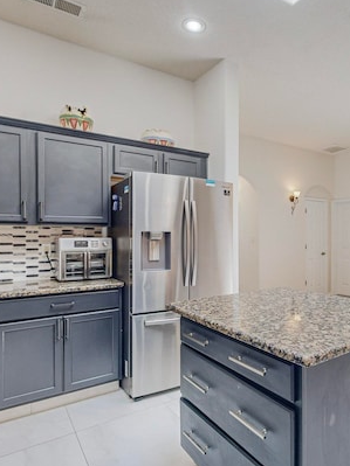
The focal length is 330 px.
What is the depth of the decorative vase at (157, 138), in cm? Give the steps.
Edge pixels: (142, 135), (174, 140)
Real size ≈ 32.0 cm
Size in pixels = √((174 − 142)² + (140 − 135)²) = 32 px
Distance = focal length × real size / size in pixels = 330 × 32.0 / 32 = 330.0 cm
